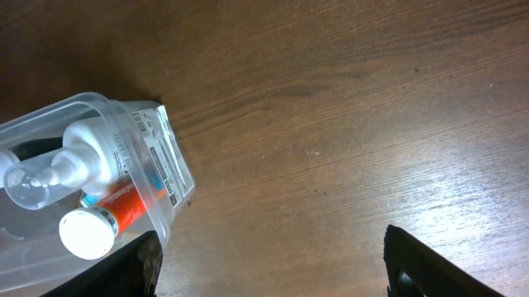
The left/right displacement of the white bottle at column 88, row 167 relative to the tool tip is five inches left.
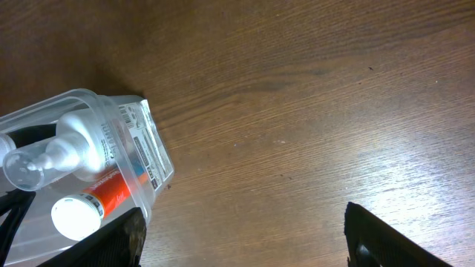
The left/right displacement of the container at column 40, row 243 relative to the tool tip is twelve inches left.
